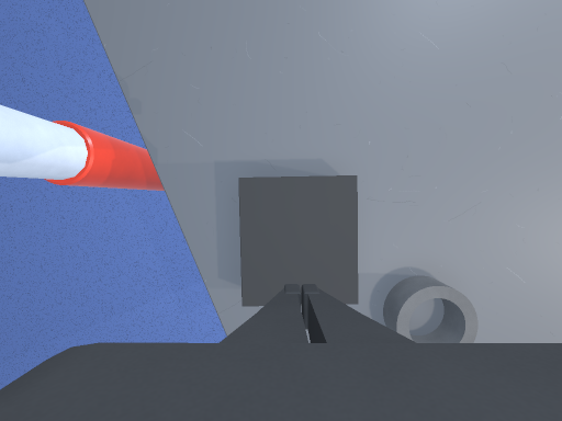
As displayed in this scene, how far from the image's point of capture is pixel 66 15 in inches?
46.84

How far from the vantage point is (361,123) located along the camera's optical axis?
0.400 m

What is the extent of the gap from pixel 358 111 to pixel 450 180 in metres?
0.170

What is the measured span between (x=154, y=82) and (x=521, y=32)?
0.535 meters

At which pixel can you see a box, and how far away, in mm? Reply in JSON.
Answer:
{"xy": [299, 236], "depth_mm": 340}

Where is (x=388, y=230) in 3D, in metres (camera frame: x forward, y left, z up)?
(0.408, -0.159, -0.030)

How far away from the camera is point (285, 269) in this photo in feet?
1.123

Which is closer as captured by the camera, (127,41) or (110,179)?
(127,41)

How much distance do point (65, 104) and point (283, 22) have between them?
1.270 metres

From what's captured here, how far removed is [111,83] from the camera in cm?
120.4

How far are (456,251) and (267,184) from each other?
0.993ft

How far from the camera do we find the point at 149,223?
1.235 meters

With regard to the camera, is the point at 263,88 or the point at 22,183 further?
the point at 22,183

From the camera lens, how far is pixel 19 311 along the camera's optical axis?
4.104ft

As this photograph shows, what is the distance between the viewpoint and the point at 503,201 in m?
0.407

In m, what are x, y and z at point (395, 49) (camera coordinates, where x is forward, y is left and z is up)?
(0.396, -0.165, 0.232)

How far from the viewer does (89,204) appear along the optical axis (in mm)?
1229

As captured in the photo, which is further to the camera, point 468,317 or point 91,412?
point 468,317
